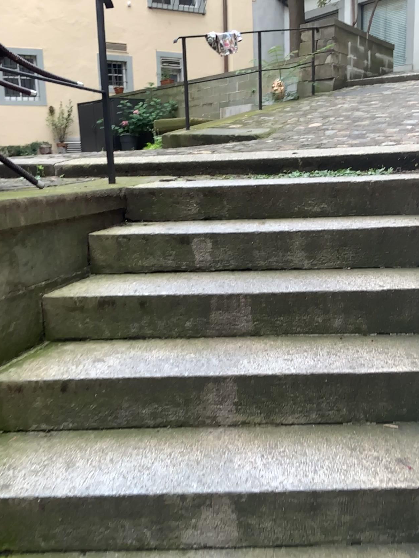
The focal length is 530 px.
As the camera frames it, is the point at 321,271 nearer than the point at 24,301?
No

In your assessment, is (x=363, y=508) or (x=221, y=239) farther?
(x=221, y=239)

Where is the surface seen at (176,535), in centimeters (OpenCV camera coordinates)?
(-9, 70, 147)

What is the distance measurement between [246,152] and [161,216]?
915mm

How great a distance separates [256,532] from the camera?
146 centimetres

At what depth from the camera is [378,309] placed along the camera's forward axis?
199 centimetres

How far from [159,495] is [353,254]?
1312mm

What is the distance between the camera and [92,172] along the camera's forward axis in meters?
3.17

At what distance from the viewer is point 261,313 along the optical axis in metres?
2.00

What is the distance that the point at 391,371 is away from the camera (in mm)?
1725

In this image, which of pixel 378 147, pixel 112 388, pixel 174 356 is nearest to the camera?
pixel 112 388

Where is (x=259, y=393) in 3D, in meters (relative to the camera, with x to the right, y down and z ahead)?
(0.16, 0.37, 1.74)

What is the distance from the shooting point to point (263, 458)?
1540 mm

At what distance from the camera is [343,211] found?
2.47 m

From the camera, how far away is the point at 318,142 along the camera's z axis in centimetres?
333

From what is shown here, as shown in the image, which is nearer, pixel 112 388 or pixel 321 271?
pixel 112 388

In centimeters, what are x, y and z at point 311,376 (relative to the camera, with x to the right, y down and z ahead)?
(33, 31, 173)

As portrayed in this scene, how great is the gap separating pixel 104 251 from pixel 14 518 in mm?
1140

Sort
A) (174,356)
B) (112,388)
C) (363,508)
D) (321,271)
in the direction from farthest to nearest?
(321,271), (174,356), (112,388), (363,508)

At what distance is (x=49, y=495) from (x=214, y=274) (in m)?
1.05

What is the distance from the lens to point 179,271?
2272mm

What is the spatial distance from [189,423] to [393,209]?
4.63 feet

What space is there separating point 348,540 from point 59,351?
113 centimetres
